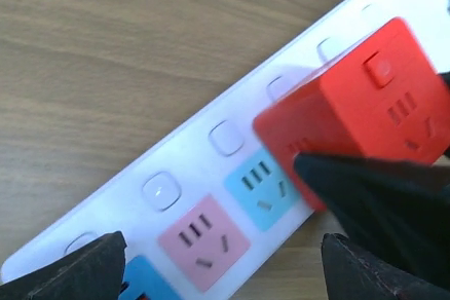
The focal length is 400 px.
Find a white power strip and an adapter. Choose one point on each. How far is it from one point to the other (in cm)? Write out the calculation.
White power strip: pixel (202, 209), depth ≈ 18.5 cm
Adapter: pixel (378, 103), depth ≈ 15.6 cm
Difference in the image plane ≈ 8.3 cm
Depth difference = 18.5 - 15.6 = 2.9 cm
Distance = √(difference in the image plane² + depth difference²) = √(8.3² + 2.9²) = 8.8 cm
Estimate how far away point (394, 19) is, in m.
0.165
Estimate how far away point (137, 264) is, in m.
0.171
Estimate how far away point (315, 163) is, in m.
0.166
